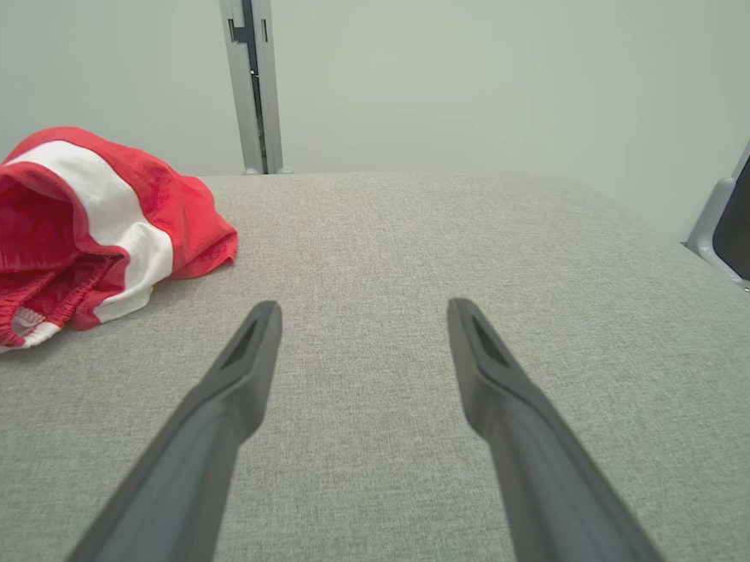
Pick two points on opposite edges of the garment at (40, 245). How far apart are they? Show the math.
Actual size ~ 10.2 cm
Endpoints: (0, 164), (83, 329)
Apparent size = sqrt((83 - 0)**2 + (329 - 164)**2) = 185 px
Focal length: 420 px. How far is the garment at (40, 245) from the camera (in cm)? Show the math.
Distance = focal length * actual size / apparent size = 420 * 10.2 / 185 = 23.2 cm
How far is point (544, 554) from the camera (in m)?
0.059
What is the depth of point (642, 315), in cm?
29.0
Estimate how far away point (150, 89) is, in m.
0.758
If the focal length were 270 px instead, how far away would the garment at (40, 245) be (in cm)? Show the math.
Distance = focal length * actual size / apparent size = 270 * 10.2 / 185 = 14.9 cm
